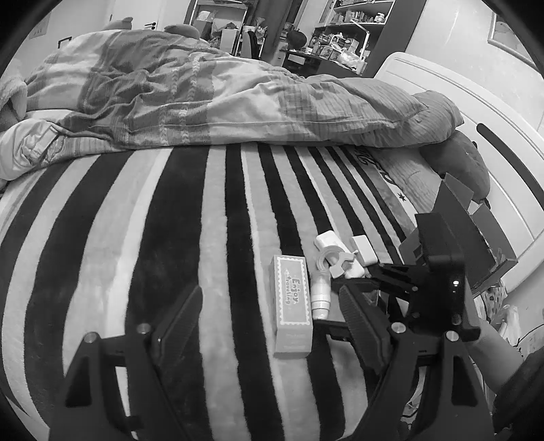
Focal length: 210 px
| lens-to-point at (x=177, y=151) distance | 34.6 centimeters |
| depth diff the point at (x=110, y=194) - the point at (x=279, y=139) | -18.9 centimeters |
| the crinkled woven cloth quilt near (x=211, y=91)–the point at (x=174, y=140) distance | 12.6 centimeters |
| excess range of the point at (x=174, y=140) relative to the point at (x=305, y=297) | 14.2 centimeters |
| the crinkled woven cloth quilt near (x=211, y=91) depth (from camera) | 34.6 centimeters |
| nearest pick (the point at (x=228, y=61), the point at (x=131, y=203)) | The point at (x=131, y=203) |
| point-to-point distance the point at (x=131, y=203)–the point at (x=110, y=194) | 4.4 centimeters |
